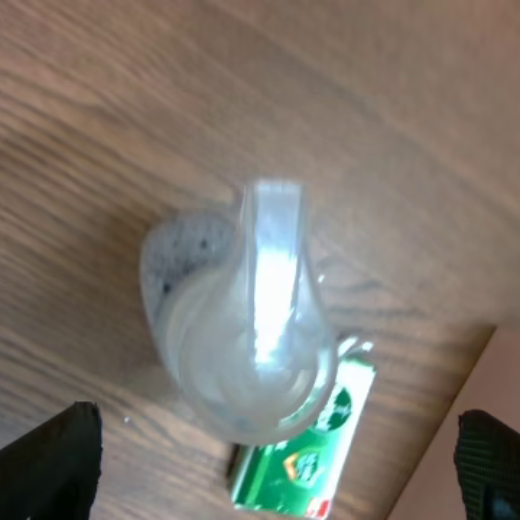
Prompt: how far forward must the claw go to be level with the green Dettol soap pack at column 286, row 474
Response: It's 10.0cm.

